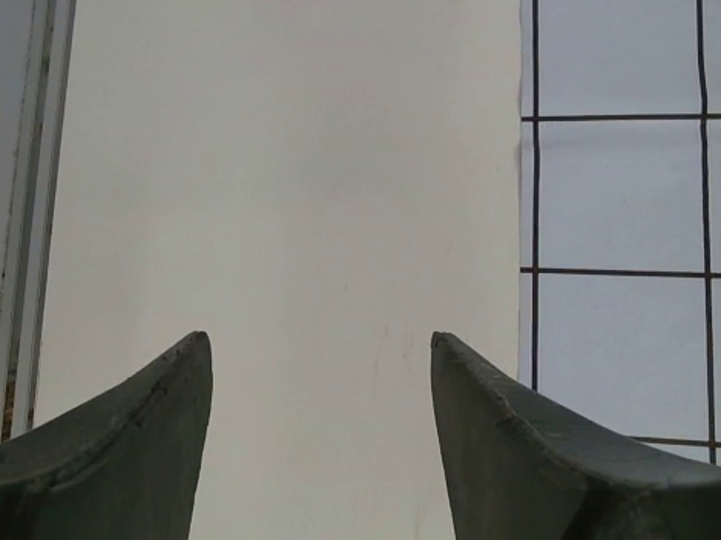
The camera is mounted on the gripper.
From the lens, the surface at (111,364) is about 33.4 centimeters away.
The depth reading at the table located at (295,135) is 33.9 centimeters.
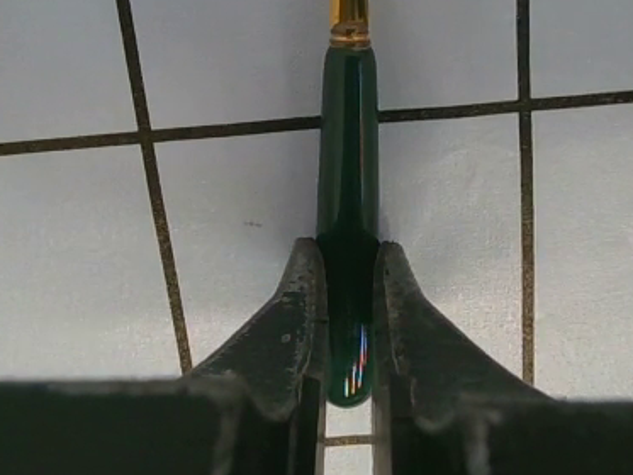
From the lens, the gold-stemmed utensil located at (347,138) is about 13.7 centimeters away.
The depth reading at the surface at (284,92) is 14.1 centimeters.
